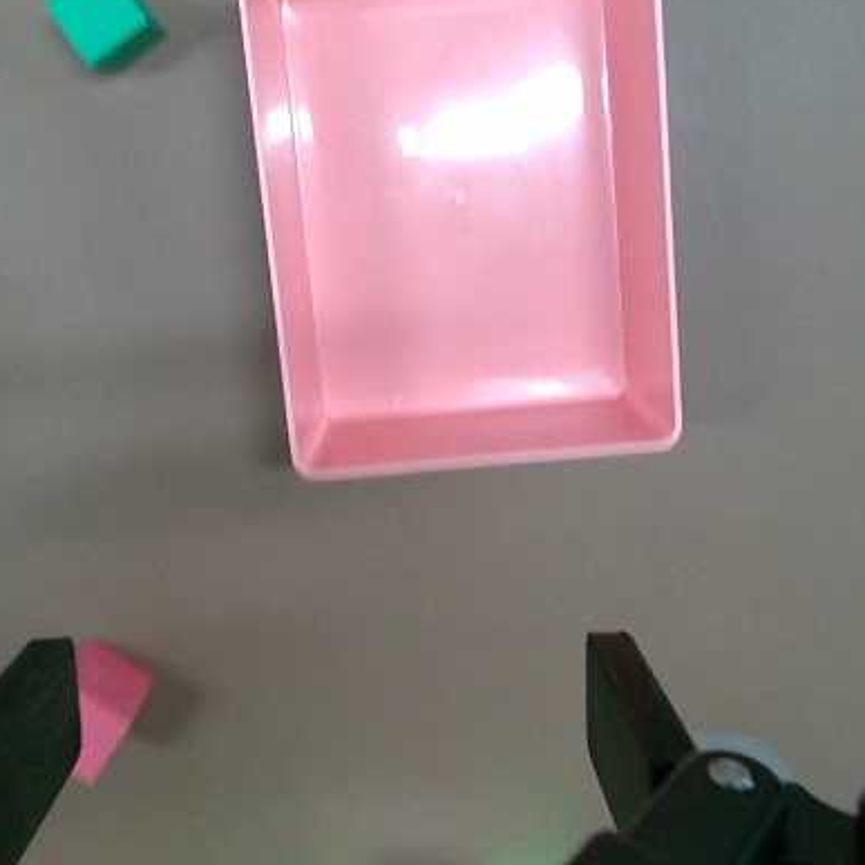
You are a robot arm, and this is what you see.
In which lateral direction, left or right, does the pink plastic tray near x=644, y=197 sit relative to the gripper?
right
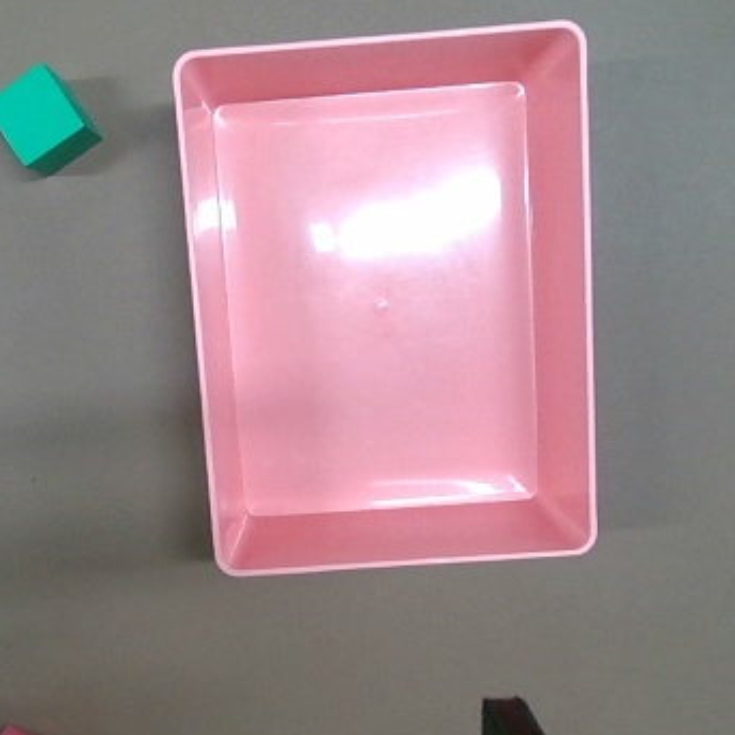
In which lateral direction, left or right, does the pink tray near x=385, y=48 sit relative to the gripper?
right
